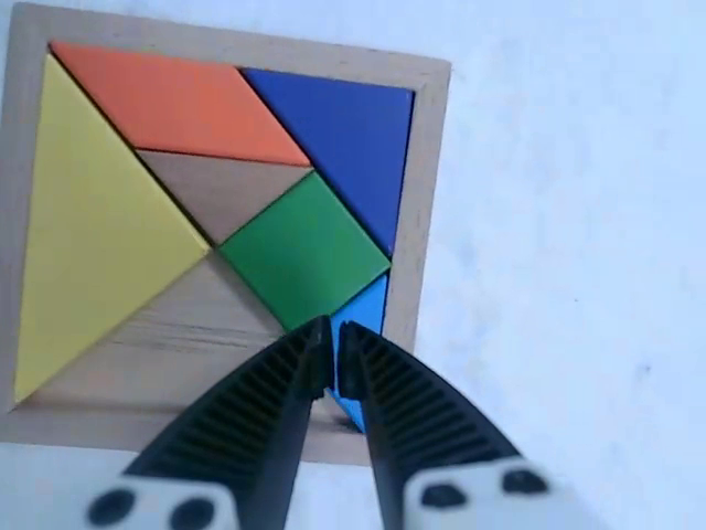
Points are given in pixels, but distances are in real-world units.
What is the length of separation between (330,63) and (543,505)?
122mm

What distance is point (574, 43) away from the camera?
0.152 m

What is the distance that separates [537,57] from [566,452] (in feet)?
0.406

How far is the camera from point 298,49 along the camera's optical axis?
0.468ft

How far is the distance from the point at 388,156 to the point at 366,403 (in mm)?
74

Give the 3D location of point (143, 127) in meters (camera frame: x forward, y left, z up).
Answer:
(0.141, 0.061, 0.039)

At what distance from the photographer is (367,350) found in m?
0.118

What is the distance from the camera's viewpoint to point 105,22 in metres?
0.139

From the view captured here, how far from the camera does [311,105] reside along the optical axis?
0.471 ft

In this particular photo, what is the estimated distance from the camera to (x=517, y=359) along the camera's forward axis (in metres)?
0.157

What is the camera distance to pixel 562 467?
16.0 centimetres

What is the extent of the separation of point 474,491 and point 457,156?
10.3 cm

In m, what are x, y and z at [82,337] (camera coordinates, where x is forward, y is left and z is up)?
(0.147, 0.082, -0.021)

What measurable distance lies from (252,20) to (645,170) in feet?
0.420

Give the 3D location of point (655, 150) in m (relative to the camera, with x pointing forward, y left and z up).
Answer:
(0.156, -0.092, 0.036)

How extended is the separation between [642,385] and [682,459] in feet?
0.096

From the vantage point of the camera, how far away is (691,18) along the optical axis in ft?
0.504

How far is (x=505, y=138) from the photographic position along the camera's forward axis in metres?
0.153
